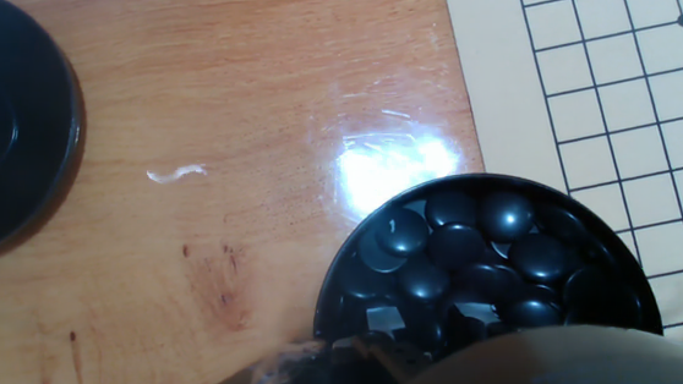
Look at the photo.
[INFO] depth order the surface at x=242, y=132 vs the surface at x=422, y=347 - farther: surface at x=242, y=132
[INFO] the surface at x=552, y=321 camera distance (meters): 0.218
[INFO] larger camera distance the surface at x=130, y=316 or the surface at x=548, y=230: surface at x=130, y=316
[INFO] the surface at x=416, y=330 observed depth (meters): 0.220
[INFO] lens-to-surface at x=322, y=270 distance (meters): 0.260
